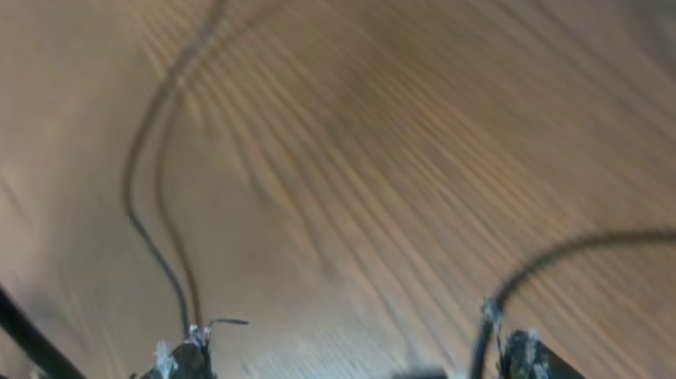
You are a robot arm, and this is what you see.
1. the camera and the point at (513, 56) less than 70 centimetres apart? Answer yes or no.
Yes
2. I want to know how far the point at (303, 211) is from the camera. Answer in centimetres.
It's about 38.0 centimetres away.
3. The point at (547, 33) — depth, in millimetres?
Close to 342 millimetres.
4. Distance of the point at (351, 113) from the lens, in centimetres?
The depth is 38.9 centimetres.
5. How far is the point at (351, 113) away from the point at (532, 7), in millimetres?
Approximately 136 millimetres.
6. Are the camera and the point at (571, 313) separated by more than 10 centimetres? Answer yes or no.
Yes
